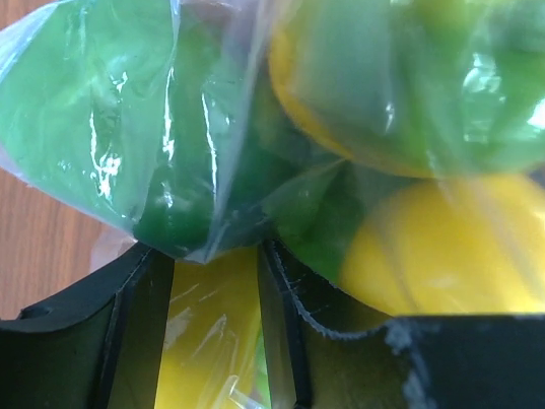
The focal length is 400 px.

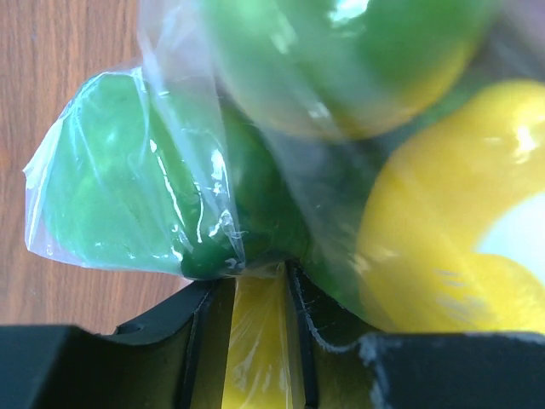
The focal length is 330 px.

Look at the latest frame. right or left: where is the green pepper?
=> left
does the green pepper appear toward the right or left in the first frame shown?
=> left
